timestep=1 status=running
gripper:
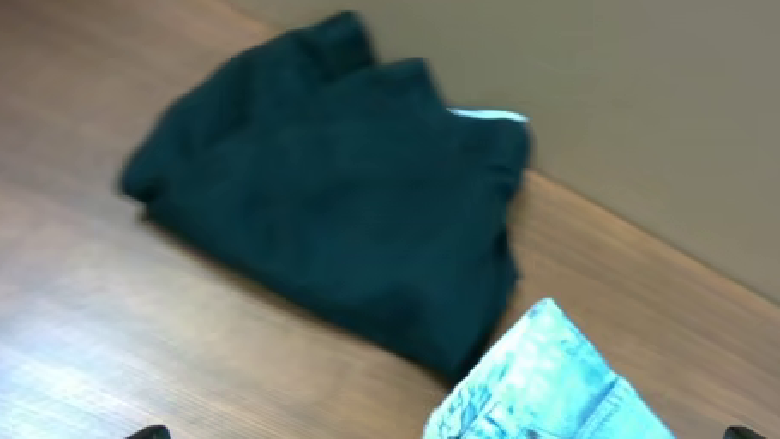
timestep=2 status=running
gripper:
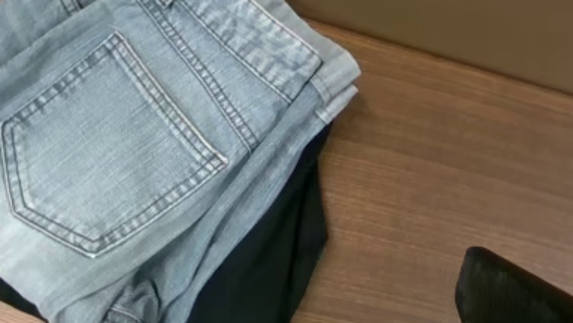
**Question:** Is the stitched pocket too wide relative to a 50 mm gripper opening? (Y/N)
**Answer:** Y.

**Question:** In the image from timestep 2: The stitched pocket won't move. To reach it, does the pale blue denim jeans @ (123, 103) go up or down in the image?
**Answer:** Down.

